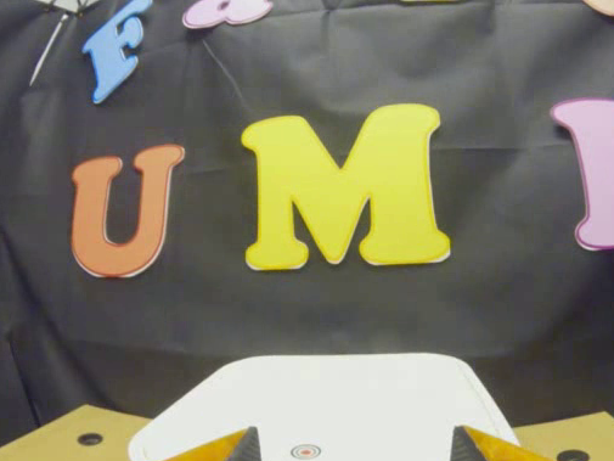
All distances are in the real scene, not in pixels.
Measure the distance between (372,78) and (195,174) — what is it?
0.382 m

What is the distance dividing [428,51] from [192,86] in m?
0.474

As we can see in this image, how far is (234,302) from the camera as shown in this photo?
26.39 inches

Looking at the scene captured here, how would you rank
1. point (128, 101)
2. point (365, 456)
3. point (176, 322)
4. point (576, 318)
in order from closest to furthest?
1. point (365, 456)
2. point (576, 318)
3. point (176, 322)
4. point (128, 101)

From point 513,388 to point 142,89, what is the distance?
101.5 centimetres

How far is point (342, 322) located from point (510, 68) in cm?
59.0

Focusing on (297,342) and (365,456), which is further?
(297,342)

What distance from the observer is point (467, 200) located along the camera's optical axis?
577 millimetres

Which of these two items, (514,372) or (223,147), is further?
(223,147)

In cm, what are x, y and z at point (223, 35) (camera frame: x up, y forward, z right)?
(48.6, 74.3, -19.9)

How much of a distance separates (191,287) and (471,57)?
2.286ft

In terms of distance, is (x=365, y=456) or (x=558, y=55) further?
(x=558, y=55)

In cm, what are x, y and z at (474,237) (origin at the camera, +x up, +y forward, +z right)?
(-1.0, 56.7, 26.0)

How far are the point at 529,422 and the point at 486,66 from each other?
0.734 metres

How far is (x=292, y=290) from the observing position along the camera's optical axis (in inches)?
25.57

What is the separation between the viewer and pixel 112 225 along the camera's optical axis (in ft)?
2.467

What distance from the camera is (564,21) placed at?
0.522 m

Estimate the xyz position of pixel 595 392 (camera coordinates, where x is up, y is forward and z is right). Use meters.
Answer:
(-0.317, 0.487, 0.500)

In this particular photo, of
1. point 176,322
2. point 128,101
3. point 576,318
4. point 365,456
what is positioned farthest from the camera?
point 128,101

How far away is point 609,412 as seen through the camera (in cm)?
47.3

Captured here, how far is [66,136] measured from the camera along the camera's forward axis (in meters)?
0.828

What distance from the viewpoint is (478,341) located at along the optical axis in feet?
1.788

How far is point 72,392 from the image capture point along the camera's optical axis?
760mm
